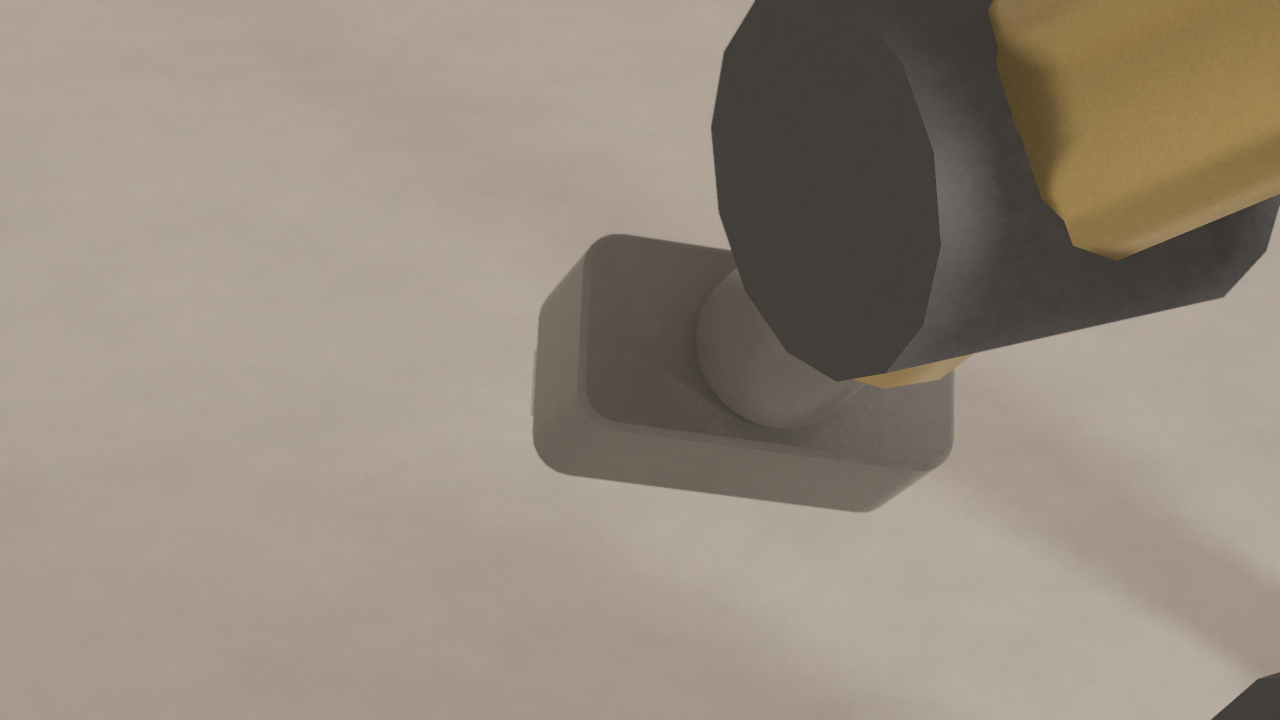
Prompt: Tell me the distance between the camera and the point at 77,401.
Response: ~1291 mm

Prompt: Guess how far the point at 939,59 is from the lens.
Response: ~622 mm

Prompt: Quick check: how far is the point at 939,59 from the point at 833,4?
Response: ~27 mm

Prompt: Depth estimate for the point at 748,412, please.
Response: ~790 mm

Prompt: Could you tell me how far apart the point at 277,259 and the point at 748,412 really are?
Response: ~698 mm

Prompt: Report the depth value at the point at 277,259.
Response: ~1456 mm

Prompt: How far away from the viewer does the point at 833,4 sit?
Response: ~635 mm

